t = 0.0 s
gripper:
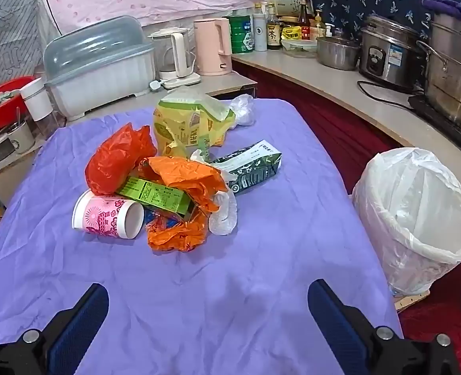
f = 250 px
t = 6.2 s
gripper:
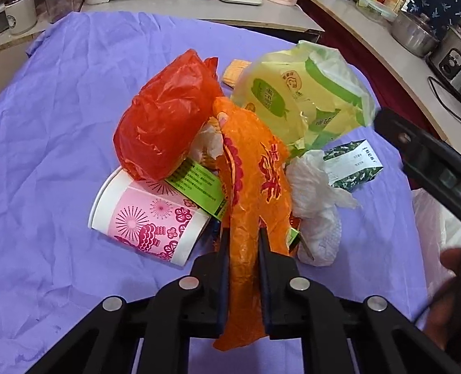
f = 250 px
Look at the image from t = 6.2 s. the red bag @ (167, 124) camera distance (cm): 15.2
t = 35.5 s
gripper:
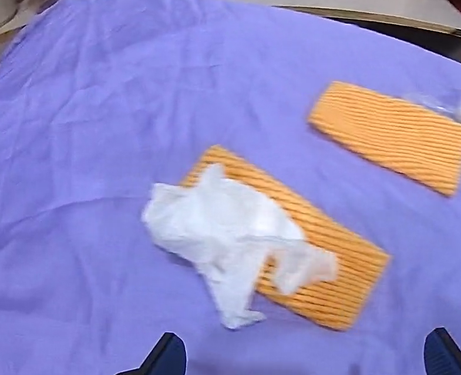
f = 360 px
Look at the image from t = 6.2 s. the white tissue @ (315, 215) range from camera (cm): 23.2
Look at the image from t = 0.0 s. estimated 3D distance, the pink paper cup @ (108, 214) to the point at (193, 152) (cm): 14.2
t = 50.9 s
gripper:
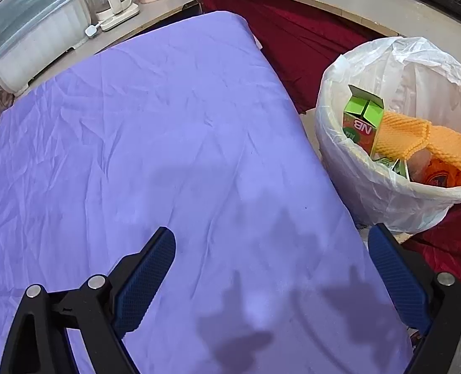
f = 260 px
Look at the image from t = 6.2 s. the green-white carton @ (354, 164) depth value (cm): 27.4
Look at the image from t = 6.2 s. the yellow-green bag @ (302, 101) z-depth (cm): 17.8
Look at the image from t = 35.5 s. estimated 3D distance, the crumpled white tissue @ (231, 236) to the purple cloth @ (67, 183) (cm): 13.6
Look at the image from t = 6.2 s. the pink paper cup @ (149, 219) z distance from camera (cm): 18.5
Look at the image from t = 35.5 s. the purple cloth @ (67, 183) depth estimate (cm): 24.4
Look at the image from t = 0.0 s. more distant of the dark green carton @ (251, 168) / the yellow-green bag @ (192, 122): dark green carton
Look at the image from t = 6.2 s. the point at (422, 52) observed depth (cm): 61.2
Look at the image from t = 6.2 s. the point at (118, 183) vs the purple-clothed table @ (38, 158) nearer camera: point at (118, 183)
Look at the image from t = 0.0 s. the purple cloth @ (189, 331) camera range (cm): 22.5
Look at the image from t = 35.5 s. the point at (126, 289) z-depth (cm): 20.1
